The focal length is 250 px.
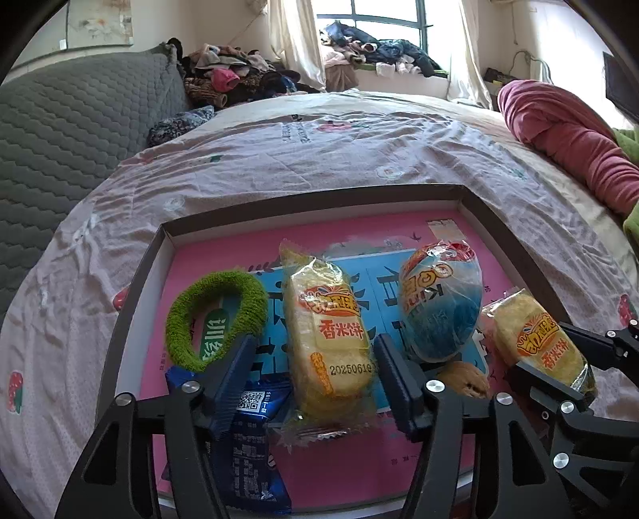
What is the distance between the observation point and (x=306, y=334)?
0.362ft

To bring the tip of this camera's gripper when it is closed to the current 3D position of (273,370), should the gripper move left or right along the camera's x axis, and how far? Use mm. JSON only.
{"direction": "left", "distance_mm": 25}

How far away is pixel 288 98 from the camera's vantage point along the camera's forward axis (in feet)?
3.361

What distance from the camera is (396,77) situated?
5.911ft

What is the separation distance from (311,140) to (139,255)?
1.067ft

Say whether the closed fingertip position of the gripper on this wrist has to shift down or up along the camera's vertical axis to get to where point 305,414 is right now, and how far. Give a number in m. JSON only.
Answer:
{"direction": "down", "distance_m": 0.030}

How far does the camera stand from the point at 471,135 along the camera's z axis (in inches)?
16.14

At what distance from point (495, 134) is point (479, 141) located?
26.4cm

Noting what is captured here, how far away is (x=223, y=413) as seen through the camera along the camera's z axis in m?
0.068

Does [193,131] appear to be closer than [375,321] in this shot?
No

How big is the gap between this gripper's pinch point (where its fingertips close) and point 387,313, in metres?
0.054

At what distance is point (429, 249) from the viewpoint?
0.124 meters

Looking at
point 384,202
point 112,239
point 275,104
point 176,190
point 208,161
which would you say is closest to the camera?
point 384,202

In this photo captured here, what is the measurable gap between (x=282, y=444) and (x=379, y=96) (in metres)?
1.247

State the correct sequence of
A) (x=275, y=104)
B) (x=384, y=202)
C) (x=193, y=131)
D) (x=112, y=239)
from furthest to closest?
1. (x=275, y=104)
2. (x=193, y=131)
3. (x=112, y=239)
4. (x=384, y=202)

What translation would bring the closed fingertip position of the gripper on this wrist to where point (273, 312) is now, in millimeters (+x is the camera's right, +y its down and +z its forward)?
(-28, -9, 32)

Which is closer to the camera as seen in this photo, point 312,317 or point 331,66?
point 312,317

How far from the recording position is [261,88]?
121.5 centimetres

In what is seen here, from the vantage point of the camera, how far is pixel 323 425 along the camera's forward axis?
10.1 centimetres

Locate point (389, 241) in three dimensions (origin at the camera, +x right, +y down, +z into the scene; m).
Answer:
(0.062, -0.027, 0.199)

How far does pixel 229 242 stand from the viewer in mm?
213

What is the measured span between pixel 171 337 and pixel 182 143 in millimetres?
576

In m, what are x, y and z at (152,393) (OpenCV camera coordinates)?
(-0.109, 0.079, 0.124)

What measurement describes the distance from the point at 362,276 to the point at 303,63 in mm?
2211

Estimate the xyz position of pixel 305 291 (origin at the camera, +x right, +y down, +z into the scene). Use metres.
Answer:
(-0.005, 0.009, 0.127)

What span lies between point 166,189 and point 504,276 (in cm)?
43.2

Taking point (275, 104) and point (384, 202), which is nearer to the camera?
point (384, 202)
